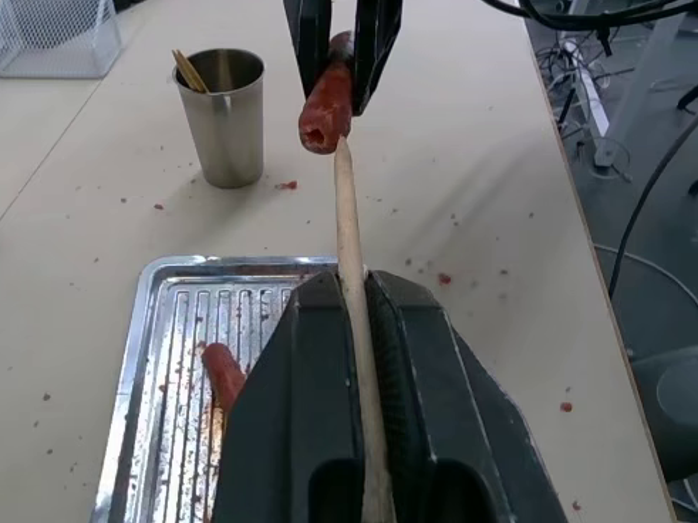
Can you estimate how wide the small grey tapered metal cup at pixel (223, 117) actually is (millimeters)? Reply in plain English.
The span of the small grey tapered metal cup at pixel (223, 117) from edge to edge is 49 millimeters.

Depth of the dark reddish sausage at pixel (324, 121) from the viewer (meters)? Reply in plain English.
The camera sees the dark reddish sausage at pixel (324, 121) at a depth of 0.160 meters.

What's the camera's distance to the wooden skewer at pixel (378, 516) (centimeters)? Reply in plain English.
The wooden skewer at pixel (378, 516) lies at roughly 6.6 centimeters from the camera.

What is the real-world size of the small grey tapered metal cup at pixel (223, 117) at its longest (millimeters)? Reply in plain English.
The true length of the small grey tapered metal cup at pixel (223, 117), not its pixel size, is 94 millimeters.

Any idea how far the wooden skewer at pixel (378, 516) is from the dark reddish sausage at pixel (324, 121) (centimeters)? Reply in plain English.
The wooden skewer at pixel (378, 516) and the dark reddish sausage at pixel (324, 121) are 11.7 centimeters apart.

